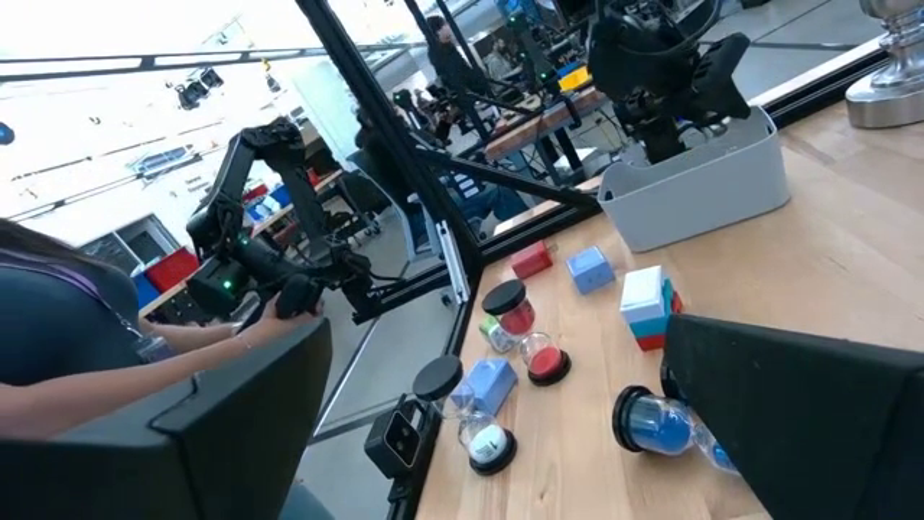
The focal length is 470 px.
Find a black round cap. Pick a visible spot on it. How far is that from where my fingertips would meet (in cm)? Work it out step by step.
Where the fingertips would meet: pixel (505, 338), depth: about 10.9 cm
Black round cap: pixel (438, 377), depth: about 38.3 cm
Forward = object depth - fingertip depth = 38.3 - 10.9 = 27.4 cm
Right of the fingertips: about -2.8 cm
Down from the fingertips: about 7.9 cm
Total distance = sqrt(forward^2 + right^2 + down^2) = sqrt(27.4^2 + (-2.8)^2 + 7.9^2) = 28.7 cm
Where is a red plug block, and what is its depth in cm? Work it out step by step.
Position in the image: (530, 260)
Edge pixels: (513, 269), (549, 251)
Size in the image = sqrt((549 - 513)^2 + (269 - 251)^2) = 40 px
Physical size: about 6.0 cm
Depth = focal length * physical size / size in the image = 470 * 6.0 / 40 = 70.5 cm
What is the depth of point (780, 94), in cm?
72.1
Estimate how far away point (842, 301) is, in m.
0.352
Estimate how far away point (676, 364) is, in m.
0.104
